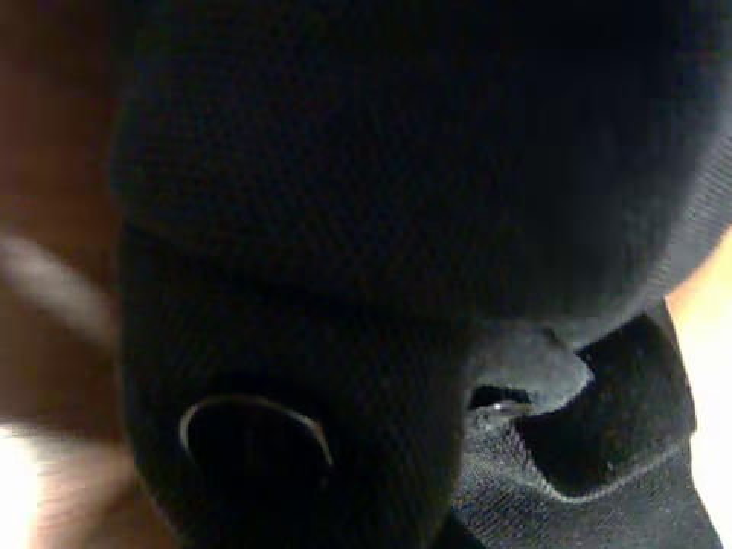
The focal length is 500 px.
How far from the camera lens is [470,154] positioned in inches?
2.17

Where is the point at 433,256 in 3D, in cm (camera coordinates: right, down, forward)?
(0.7, -0.2, 5.4)

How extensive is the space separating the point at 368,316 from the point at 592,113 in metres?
0.034

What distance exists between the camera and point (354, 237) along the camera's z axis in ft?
0.173

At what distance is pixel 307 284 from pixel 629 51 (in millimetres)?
44

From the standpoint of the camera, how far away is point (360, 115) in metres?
0.053

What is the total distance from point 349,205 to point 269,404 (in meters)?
0.024

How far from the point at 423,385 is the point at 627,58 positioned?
0.141 ft

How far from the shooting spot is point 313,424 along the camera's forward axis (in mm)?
55

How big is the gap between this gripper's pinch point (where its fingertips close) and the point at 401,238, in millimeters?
57

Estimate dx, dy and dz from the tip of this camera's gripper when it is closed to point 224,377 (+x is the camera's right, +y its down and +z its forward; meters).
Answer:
(-0.008, -0.022, -0.040)

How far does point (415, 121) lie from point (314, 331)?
0.025 m

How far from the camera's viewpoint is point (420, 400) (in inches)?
2.21

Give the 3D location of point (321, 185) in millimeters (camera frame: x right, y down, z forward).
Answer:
(-5, -10, 53)

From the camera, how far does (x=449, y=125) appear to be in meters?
0.055

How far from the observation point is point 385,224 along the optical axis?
5.3cm

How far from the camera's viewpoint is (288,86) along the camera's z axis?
5.4 centimetres

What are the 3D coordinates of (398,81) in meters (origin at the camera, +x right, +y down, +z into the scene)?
(0.003, -0.021, 0.054)

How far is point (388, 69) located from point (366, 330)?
1.13 inches

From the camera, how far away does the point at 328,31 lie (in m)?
0.054
